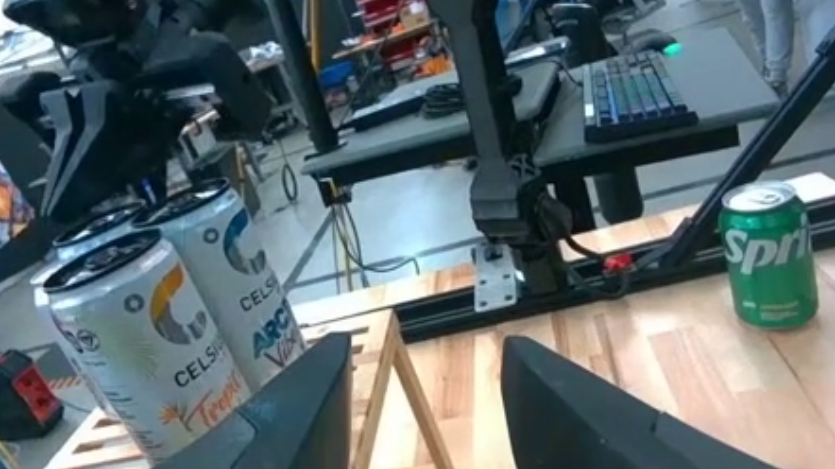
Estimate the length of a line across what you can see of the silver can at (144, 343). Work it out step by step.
Real span ≈ 5.4 cm
Opposite edges: (91, 376), (204, 307)
Span in the image = √((204 − 91)² + (376 − 307)²) = 132 px
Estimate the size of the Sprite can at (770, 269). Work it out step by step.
Real span ≈ 13.1 cm
Opposite edges: (756, 182), (780, 327)
Span in the image = √((780 − 756)² + (327 − 182)²) = 147 px
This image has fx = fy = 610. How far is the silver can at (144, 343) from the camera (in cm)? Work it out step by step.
Depth = focal length × real span ÷ span in the image = 610 × 5.4 ÷ 132 = 25.0 cm
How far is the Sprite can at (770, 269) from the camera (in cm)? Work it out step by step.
Depth = focal length × real span ÷ span in the image = 610 × 13.1 ÷ 147 = 54.4 cm
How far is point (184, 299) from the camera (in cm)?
26.5
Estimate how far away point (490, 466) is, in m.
0.528
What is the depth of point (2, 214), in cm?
480.0
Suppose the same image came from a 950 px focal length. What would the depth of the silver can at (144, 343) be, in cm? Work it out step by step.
Depth = focal length × real span ÷ span in the image = 950 × 5.4 ÷ 132 = 38.9 cm
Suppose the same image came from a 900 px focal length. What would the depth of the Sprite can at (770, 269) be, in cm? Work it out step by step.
Depth = focal length × real span ÷ span in the image = 900 × 13.1 ÷ 147 = 80.2 cm
